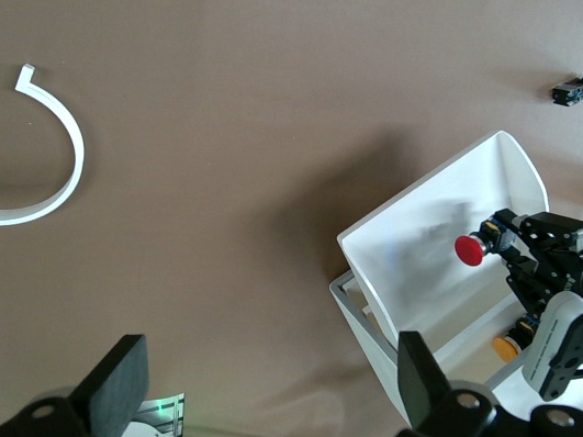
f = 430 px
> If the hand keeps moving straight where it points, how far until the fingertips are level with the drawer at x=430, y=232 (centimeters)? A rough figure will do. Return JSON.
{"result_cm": 37}
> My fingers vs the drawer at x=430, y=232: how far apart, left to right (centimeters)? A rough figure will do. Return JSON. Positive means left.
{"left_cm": -17}
